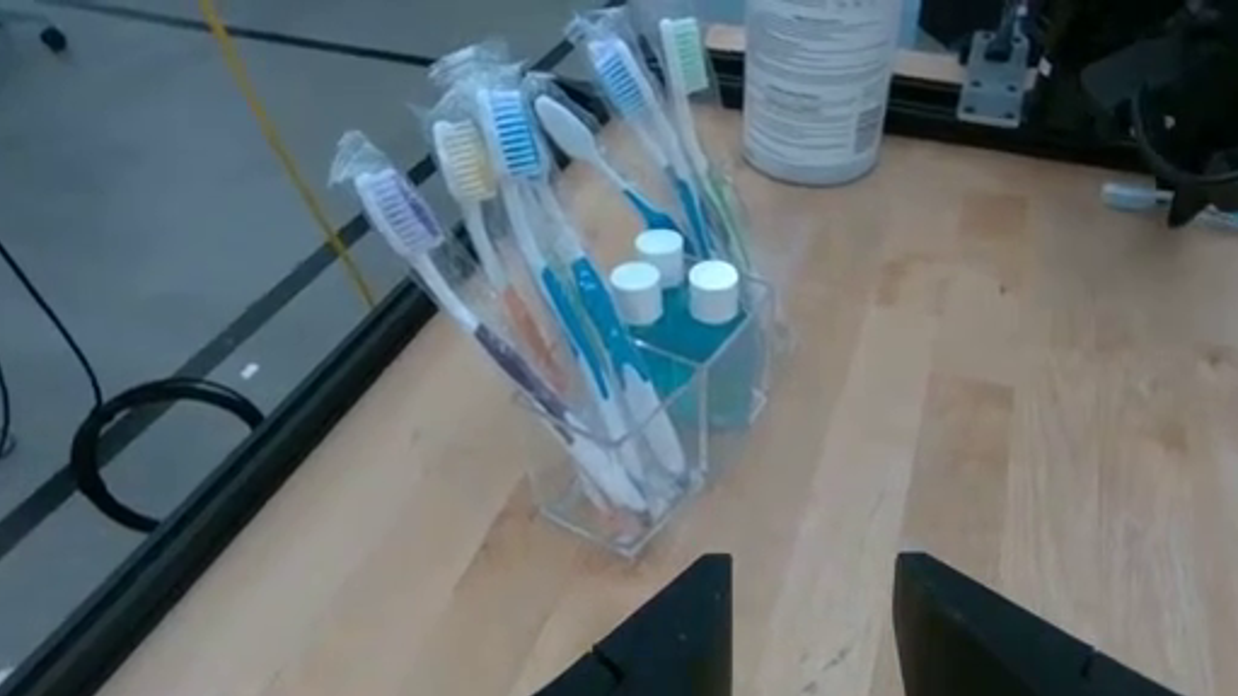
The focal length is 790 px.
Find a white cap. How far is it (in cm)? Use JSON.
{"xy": [712, 279], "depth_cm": 35.3}
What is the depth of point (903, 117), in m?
0.64
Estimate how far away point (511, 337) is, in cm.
31.4
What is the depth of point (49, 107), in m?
2.49
